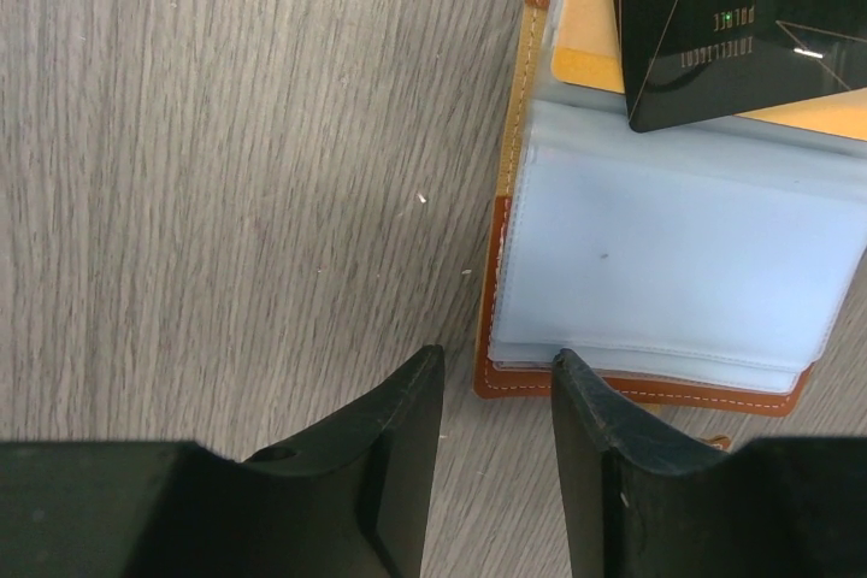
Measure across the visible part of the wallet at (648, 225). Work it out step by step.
True size ≈ 9.9 cm
Edge pixels: (496, 195), (856, 267)
Size in the image = √((856 - 496)² + (267 - 195)²) = 367 px
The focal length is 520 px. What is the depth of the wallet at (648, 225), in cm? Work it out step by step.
Depth = focal length × true size / size in the image = 520 × 9.9 / 367 = 14.0 cm
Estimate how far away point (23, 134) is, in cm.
12.1
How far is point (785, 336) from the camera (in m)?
0.15
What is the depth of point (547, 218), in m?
0.13
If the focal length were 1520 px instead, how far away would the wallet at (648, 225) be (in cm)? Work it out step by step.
Depth = focal length × true size / size in the image = 1520 × 9.9 / 367 = 41.0 cm
